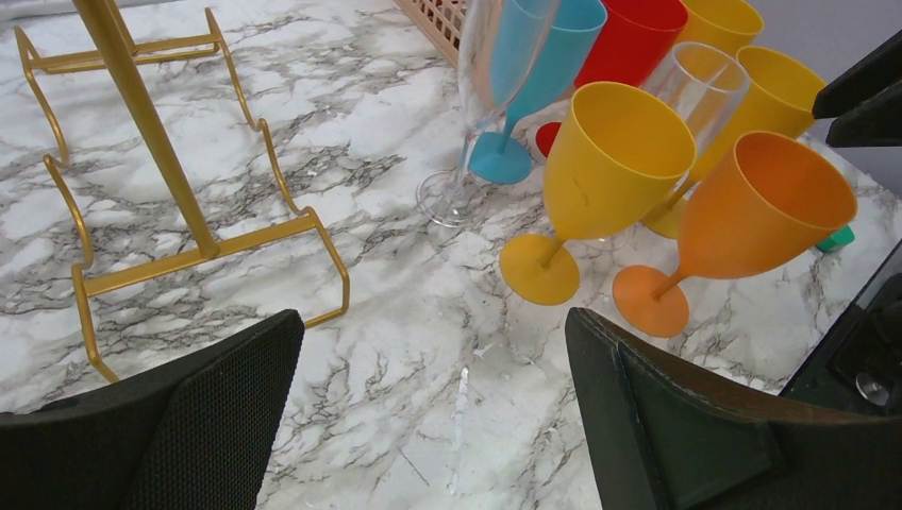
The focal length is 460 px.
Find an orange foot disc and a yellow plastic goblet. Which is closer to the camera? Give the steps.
Orange foot disc: pixel (658, 316), depth ≈ 41.0 cm
Yellow plastic goblet: pixel (618, 175), depth ≈ 26.3 cm
Comparison: 26.3 < 41.0
Closer: yellow plastic goblet
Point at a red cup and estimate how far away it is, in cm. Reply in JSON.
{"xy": [644, 34], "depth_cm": 36.5}
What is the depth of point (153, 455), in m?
0.075
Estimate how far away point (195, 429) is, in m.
0.087
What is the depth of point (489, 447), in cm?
32.0
